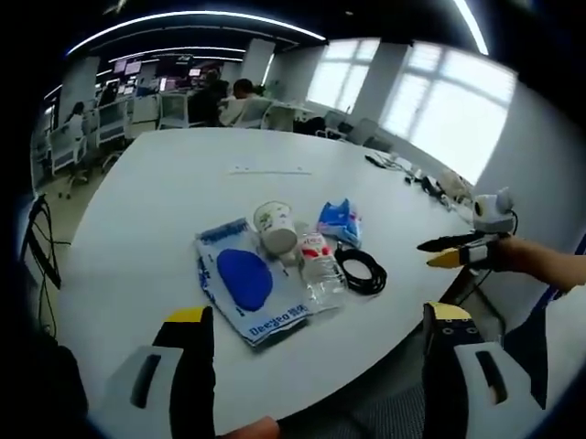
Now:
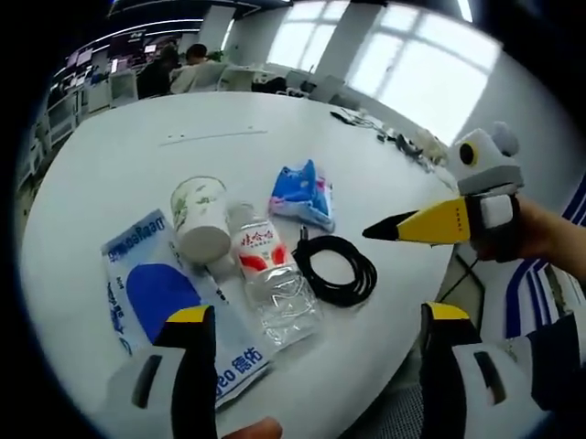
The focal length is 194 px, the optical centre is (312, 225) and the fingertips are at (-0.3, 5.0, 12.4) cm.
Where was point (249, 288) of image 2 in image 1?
[305, 271]
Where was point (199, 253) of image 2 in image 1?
[277, 246]
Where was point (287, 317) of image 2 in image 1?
[326, 292]
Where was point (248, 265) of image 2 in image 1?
[308, 254]
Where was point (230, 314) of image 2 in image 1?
[291, 284]
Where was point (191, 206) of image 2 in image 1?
[275, 217]
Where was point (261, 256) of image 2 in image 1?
[316, 250]
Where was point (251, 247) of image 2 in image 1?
[310, 245]
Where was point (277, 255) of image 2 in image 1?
[325, 251]
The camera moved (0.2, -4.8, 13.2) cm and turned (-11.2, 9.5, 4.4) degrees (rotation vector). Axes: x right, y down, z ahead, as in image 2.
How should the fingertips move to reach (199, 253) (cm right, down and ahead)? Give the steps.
Same point in image 1: (277, 246)
Lens distortion: too large to triangulate
Estimated depth ≈ 16.4 cm
Right of the camera ≈ -11.0 cm
Down from the camera ≈ 2.7 cm
From the fingertips = (right, down, depth) − fingertips = (-11.0, 2.7, 16.4) − (-0.3, 5.0, 12.4) = (-10.7, -2.3, 4.0) cm
Would closing now pinch that exact spot? no
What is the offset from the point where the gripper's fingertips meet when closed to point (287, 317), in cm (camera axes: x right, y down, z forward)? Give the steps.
Same point in image 1: (326, 292)
Lens distortion: too large to triangulate
Estimated depth ≈ 17.7 cm
Right of the camera ≈ -2.5 cm
Down from the camera ≈ 9.2 cm
From the fingertips = (right, down, depth) − fingertips = (-2.5, 9.2, 17.7) − (-0.3, 5.0, 12.4) = (-2.2, 4.2, 5.3) cm
Would closing now pinch that exact spot? no
